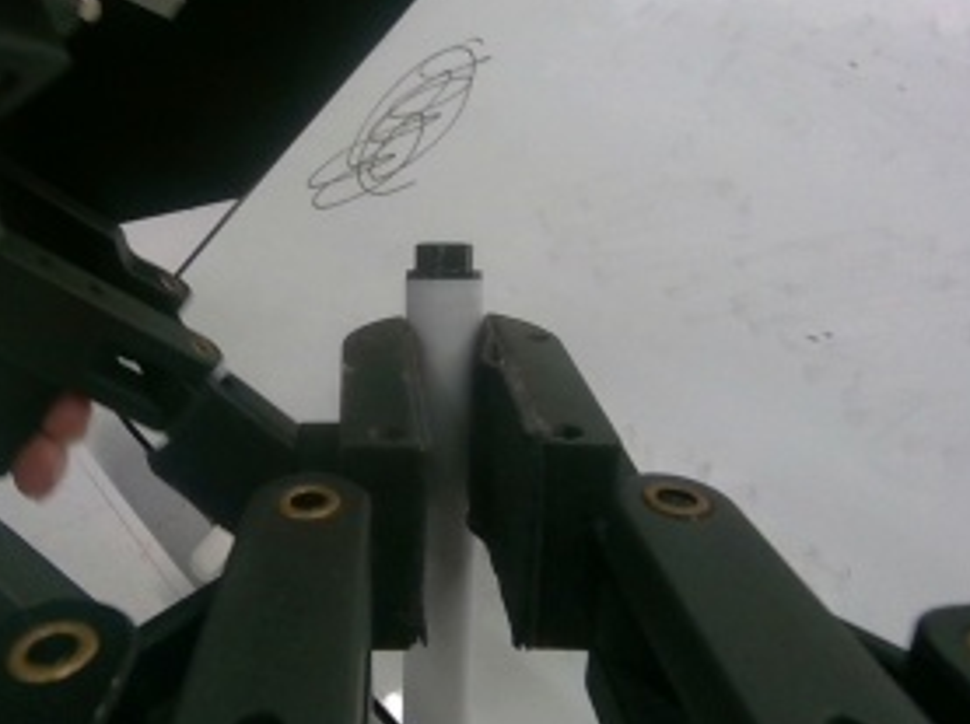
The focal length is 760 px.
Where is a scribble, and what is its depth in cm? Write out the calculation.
Pixel: (418, 113)
Opposite edges: (340, 205), (481, 45)
Size in the image = sqrt((481 - 340)**2 + (205 - 45)**2) = 213 px
True size ~ 9.1 cm
Distance = focal length * true size / size in the image = 760 * 9.1 / 213 = 32.5 cm
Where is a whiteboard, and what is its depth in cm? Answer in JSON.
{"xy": [758, 141], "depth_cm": 24.5}
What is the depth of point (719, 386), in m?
0.21
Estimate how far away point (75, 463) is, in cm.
32.7
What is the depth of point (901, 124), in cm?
22.7
